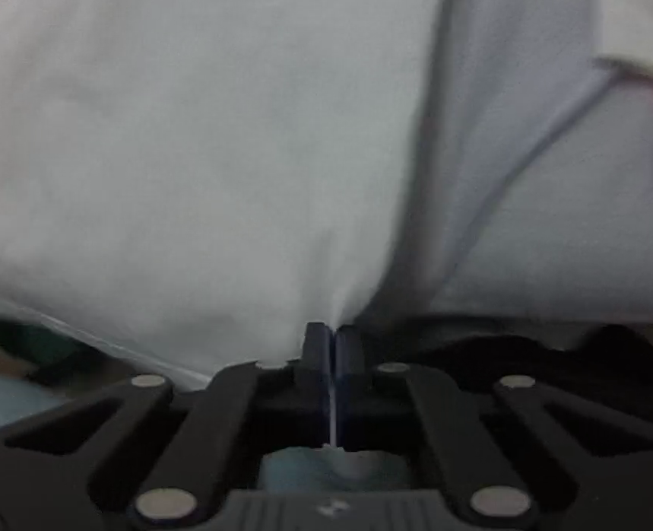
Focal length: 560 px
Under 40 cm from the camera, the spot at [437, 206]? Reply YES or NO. YES.
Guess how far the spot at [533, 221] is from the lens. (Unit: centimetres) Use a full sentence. The spot at [533, 221] sits 19.3 cm from the camera.
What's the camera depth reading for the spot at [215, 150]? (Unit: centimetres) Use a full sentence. The spot at [215, 150] is at a depth of 20.4 cm.
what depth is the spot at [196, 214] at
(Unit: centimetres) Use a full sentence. The camera sees the spot at [196, 214] at a depth of 19.8 cm.
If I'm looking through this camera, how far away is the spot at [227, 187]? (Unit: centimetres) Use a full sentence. The range from the camera to the spot at [227, 187] is 20.1 cm.
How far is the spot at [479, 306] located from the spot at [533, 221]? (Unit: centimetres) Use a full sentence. The distance from the spot at [479, 306] to the spot at [533, 221] is 3.6 cm.
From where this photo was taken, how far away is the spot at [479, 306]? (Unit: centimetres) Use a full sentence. The camera depth at the spot at [479, 306] is 20.1 cm.
